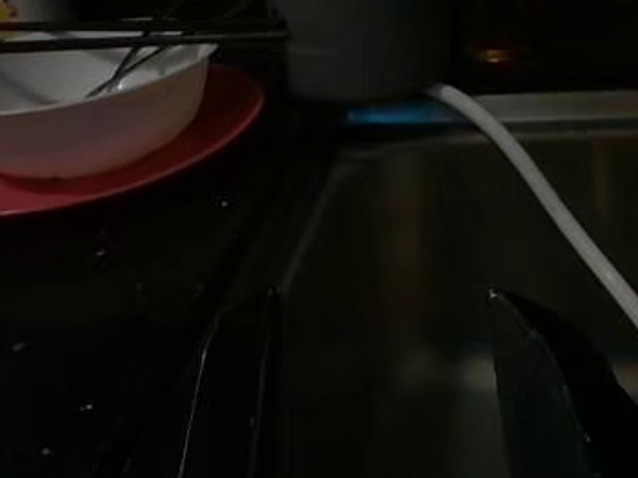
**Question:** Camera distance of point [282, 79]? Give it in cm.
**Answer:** Looks like 46.8 cm.

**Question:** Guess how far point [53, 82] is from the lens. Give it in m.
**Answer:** Around 0.436 m.

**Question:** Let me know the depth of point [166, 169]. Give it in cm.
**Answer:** It's about 36.4 cm away.

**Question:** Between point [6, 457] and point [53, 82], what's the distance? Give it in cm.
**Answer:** roughly 27.8 cm

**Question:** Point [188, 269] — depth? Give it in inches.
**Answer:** The camera is 11.8 in from point [188, 269].

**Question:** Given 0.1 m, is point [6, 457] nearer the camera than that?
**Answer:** No.

